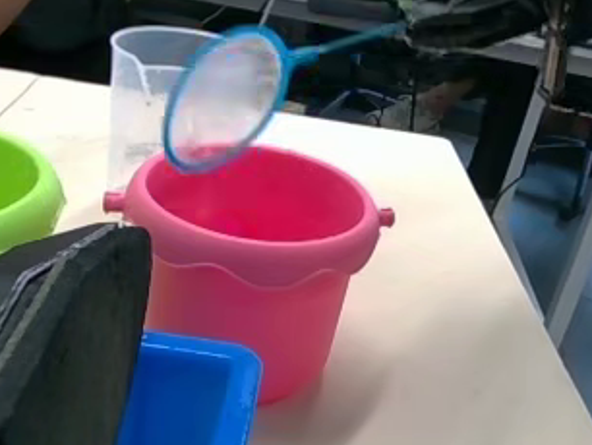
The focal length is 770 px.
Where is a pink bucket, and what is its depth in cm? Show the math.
Pixel: (236, 285)
Edge pixels: (133, 176), (340, 312)
Span in pixels = √((340 − 133)² + (312 − 176)²) = 248 px
True span ≈ 11.2 cm
Depth = focal length × true span / span in pixels = 770 × 11.2 / 248 = 34.8 cm
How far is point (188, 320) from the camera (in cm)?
34.5
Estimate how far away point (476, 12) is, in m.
0.38
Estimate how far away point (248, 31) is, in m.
0.34
